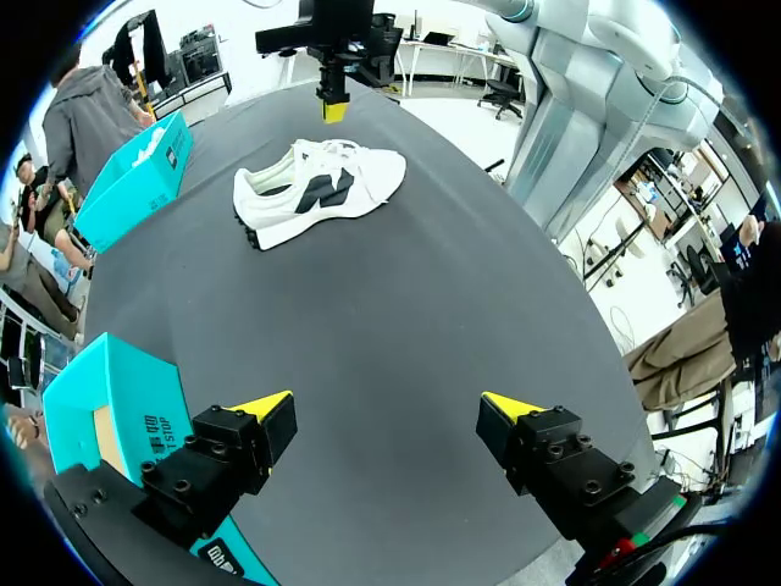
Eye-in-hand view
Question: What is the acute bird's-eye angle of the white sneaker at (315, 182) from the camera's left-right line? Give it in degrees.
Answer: 26 degrees

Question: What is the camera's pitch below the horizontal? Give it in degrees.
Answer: 62 degrees

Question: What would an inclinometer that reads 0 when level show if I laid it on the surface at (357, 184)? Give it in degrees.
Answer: 54 degrees

